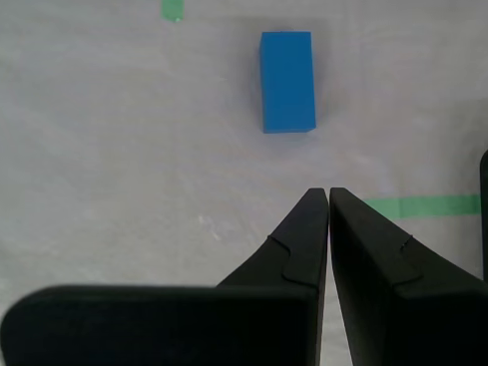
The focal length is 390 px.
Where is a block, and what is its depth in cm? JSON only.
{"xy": [285, 51], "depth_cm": 31.1}
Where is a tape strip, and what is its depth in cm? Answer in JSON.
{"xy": [447, 205], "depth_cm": 36.4}
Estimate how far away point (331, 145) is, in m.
0.349
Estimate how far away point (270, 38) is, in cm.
31.0
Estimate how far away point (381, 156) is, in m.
0.355
